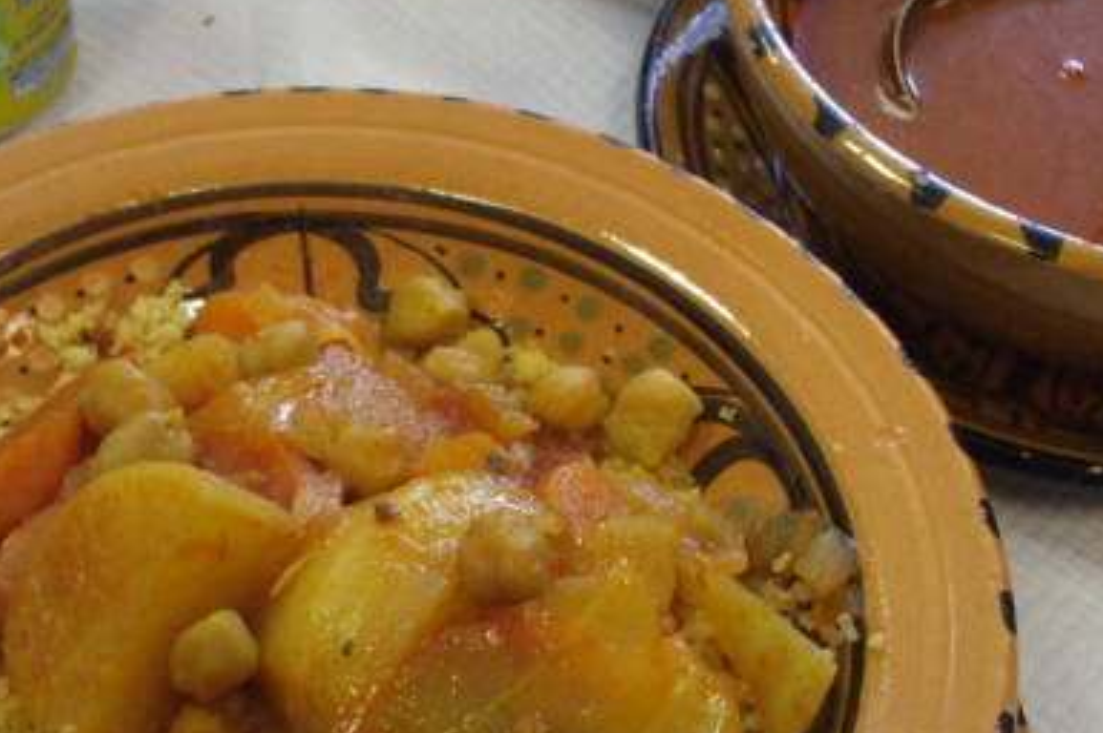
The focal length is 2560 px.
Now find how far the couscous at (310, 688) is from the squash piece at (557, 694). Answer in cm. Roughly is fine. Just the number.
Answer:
4
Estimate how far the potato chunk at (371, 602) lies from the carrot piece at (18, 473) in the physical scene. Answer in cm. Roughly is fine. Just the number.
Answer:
8
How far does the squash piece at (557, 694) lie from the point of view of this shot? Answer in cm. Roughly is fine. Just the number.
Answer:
44
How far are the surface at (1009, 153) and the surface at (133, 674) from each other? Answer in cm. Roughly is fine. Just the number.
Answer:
22
